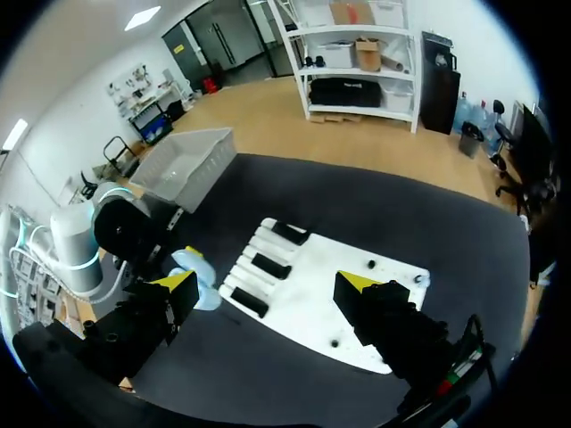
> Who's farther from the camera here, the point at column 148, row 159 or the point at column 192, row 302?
The point at column 148, row 159.
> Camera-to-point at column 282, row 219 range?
33.6 cm.
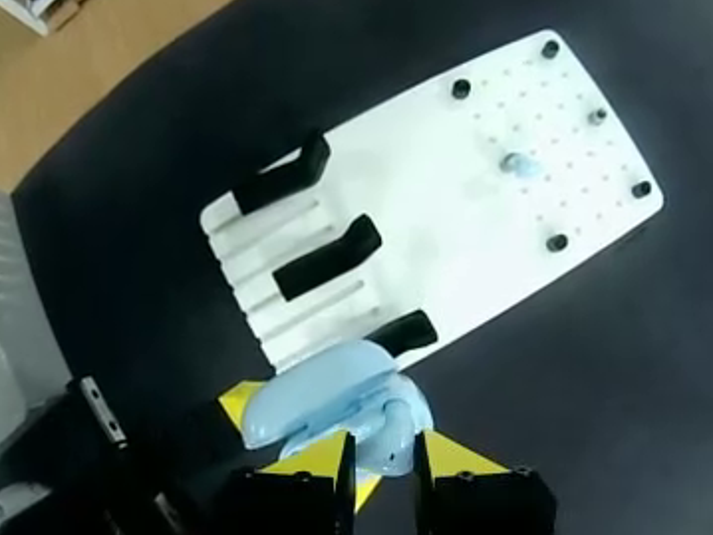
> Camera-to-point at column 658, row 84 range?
25.1 cm.
